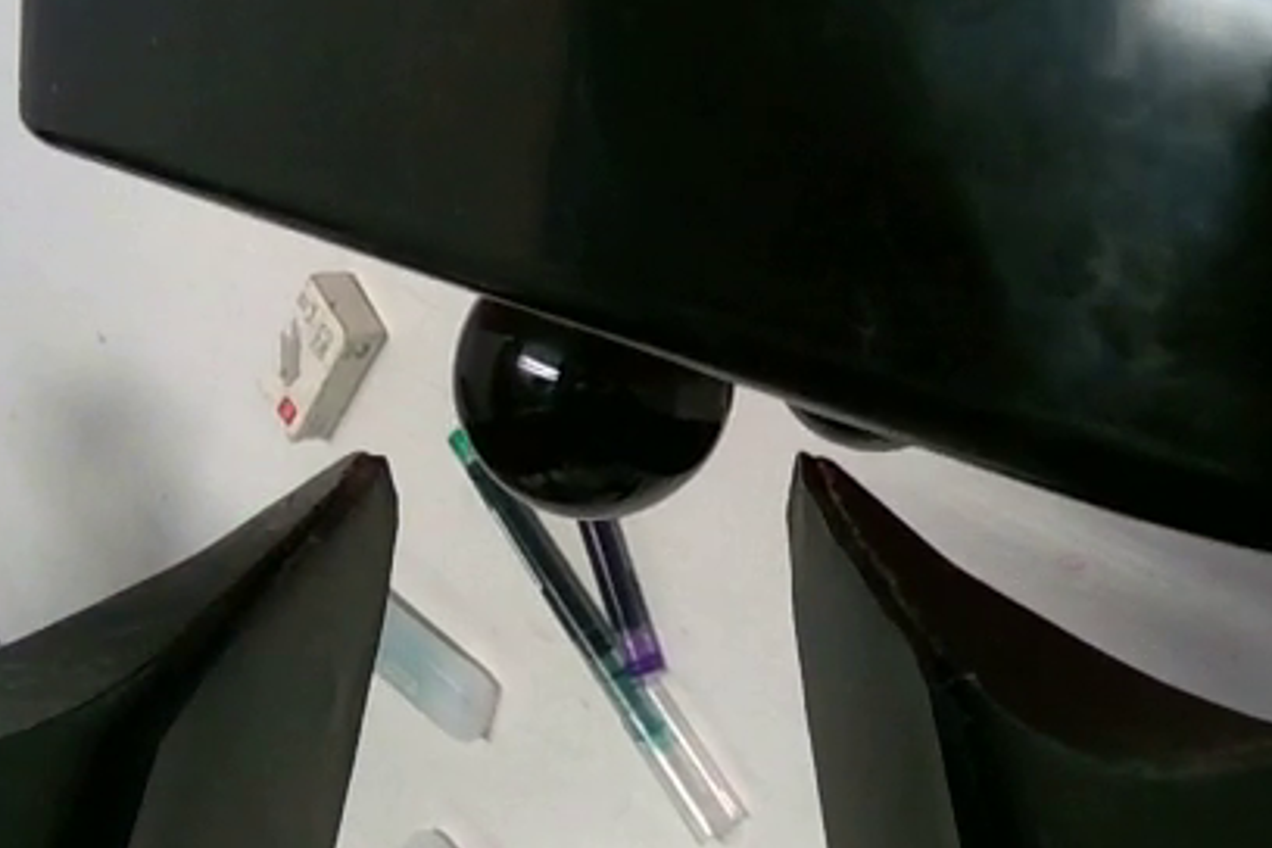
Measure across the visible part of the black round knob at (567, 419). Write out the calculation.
True size ≈ 2.8 cm
Endpoints: (455, 378), (697, 468)
Apparent size = √((697 − 455)² + (468 − 378)²) = 258 px
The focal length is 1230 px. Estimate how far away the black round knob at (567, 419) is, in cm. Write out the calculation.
Depth = focal length × true size / apparent size = 1230 × 2.8 / 258 = 13.3 cm
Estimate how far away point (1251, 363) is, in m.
0.061
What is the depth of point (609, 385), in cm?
12.6
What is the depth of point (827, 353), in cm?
7.7
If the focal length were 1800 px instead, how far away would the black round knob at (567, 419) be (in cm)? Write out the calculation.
Depth = focal length × true size / apparent size = 1800 × 2.8 / 258 = 19.5 cm
